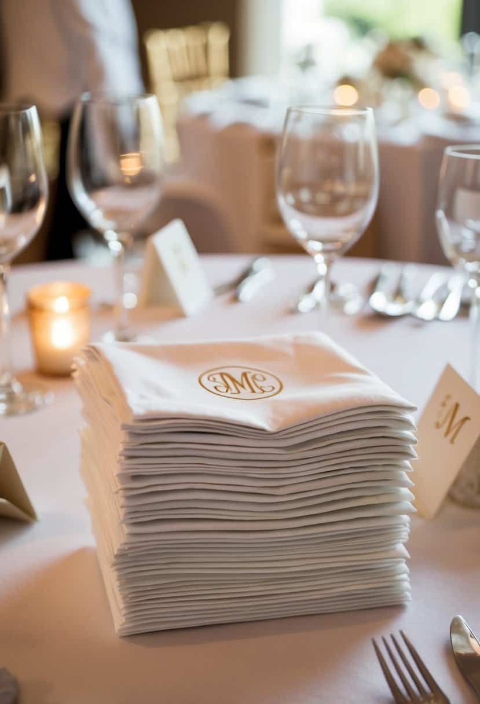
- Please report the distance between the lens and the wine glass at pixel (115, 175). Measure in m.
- Approximately 0.992m.
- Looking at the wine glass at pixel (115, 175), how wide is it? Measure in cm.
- Close to 7.3cm.
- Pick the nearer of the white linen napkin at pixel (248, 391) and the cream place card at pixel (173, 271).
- Looks like the white linen napkin.
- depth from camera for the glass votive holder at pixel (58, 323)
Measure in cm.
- Depth: 95.6cm.
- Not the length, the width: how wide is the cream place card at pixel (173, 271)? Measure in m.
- Something like 0.052m.
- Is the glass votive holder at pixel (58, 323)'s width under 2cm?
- no
